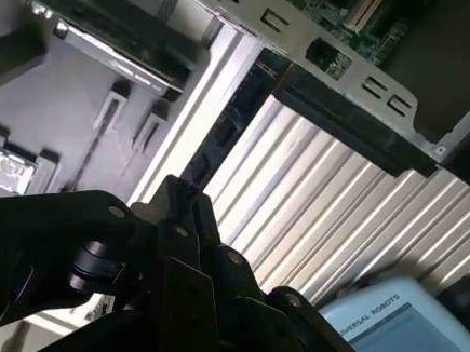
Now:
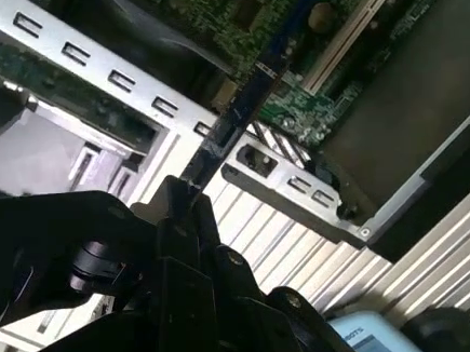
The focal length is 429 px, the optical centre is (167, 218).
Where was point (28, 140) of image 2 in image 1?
[49, 88]
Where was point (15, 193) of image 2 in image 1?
[35, 150]
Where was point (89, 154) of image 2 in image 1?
[115, 100]
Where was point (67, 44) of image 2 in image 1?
out of view
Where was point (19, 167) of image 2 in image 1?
[39, 119]
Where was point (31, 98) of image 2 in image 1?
[61, 25]
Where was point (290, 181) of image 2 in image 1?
[363, 84]
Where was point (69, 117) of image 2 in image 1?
[102, 45]
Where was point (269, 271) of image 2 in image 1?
[300, 235]
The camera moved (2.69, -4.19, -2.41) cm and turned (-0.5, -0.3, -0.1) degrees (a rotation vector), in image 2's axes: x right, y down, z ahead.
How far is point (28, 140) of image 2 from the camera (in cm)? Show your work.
Same point in image 1: (49, 88)
Lens distortion: small
Without the rotation = (49, 88) rotated by (0.5, 0.3, 0.1) degrees = (51, 84)
Shift in y = 84 − 140 = -56 px
Pixels from centre = 84 − 218 = -134 px
Depth = (focal length × move down − pixels from centre × move ahead) ÷ shift = (429 × (-4.19) − (-134) × (-2.41)) ÷ (-56) = (-1797.51 − 322.94) ÷ (-56) = -2120.45 ÷ (-56) = 37.9 cm
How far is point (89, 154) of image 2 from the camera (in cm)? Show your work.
Same point in image 1: (115, 100)
Lens distortion: small
Without the rotation = (115, 100) rotated by (0.5, 0.3, 0.1) degrees = (117, 96)
Shift in y = 96 − 154 = -58 px
Pixels from centre = 96 − 218 = -122 px
Depth = (focal length × move down − pixels from centre × move ahead) ÷ shift = (429 × (-4.19) − (-122) × (-2.41)) ÷ (-58) = (-1797.51 − 294.02) ÷ (-58) = -2091.53 ÷ (-58) = 36.1 cm
